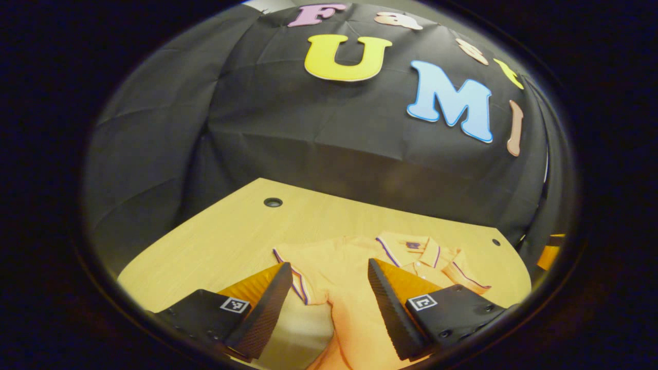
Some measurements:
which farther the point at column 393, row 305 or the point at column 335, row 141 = the point at column 335, row 141
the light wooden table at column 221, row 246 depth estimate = 263mm
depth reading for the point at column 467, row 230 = 464mm
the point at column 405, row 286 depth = 87mm
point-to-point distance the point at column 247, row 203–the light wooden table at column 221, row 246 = 214mm
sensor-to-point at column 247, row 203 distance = 457mm
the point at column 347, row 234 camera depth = 413mm
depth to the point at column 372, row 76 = 462mm
